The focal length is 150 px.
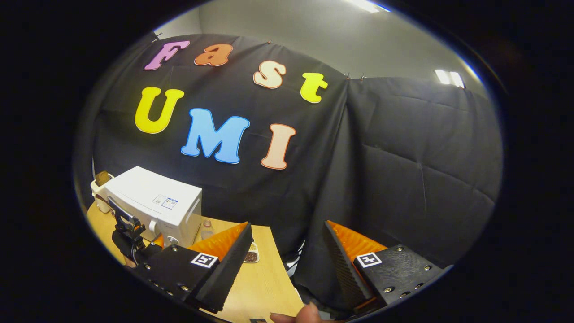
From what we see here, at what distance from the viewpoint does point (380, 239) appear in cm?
47.7

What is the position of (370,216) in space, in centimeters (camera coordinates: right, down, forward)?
(39.7, 28.0, 56.2)

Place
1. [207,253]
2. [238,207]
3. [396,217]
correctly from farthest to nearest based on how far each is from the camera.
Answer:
1. [238,207]
2. [396,217]
3. [207,253]

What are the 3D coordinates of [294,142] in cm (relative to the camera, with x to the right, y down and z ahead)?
(4.5, -14.7, 82.0)

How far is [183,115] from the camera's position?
553 mm

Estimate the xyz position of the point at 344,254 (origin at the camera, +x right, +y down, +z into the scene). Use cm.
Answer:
(4.2, 7.5, 8.0)

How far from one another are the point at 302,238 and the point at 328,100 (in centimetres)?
116.3

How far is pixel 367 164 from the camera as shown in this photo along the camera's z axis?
64.1cm

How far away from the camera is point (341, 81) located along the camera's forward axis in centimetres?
90.4

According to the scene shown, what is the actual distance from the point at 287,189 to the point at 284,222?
0.27m

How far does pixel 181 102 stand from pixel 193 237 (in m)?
0.75

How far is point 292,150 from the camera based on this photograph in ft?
2.69

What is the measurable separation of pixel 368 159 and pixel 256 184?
60.7cm

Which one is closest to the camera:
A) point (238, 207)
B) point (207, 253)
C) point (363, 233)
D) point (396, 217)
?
point (207, 253)

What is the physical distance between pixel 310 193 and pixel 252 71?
0.92 m

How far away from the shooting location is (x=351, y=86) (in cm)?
86.2

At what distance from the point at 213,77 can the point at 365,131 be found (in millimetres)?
914

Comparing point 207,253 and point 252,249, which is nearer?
point 207,253

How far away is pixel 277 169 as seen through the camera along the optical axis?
2.635 feet

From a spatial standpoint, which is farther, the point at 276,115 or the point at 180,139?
the point at 276,115

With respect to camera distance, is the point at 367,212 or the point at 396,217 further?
the point at 367,212

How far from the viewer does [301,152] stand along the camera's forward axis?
33.35 inches

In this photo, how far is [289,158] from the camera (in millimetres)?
819
